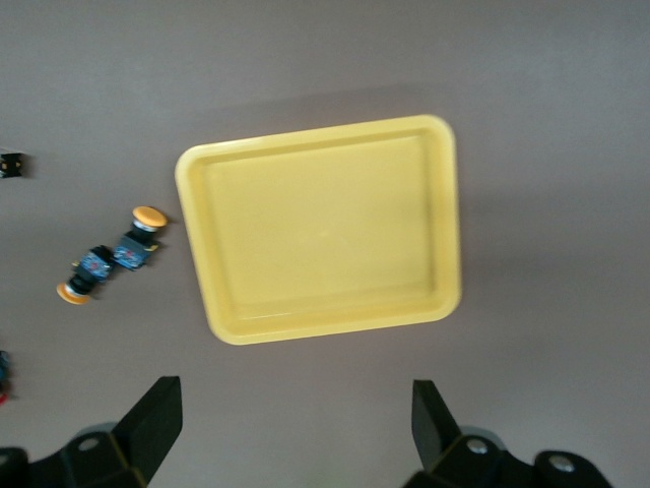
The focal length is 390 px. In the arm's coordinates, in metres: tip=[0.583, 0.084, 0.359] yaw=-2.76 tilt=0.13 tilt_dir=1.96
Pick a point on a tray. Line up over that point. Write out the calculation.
Tray: pixel (320, 240)
Going straight down, the gripper lands at: (316, 224)
Gap right in the picture ≈ 0.005 m
Gap up in the picture ≈ -0.020 m
Picture right, in the arm's axes = (cos(yaw), sin(yaw)) = (cos(-2.76), sin(-2.76)) = (-0.928, -0.372)
Picture up, in the arm's axes = (-sin(yaw), cos(yaw)) = (0.372, -0.928)
Move = gap right × picture right + gap up × picture up = 0.005 × (-0.928, -0.372) + (-0.020) × (0.372, -0.928) = (-0.012, 0.017) m
New position = tip + move = (0.583, 0.084) + (-0.012, 0.017) = (0.571, 0.101) m
Length of the move = √((-0.012)² + 0.017²) = 0.021 m
Lined up before moving (within 0.02 m)? 0.021 ≥ 0.02, so no
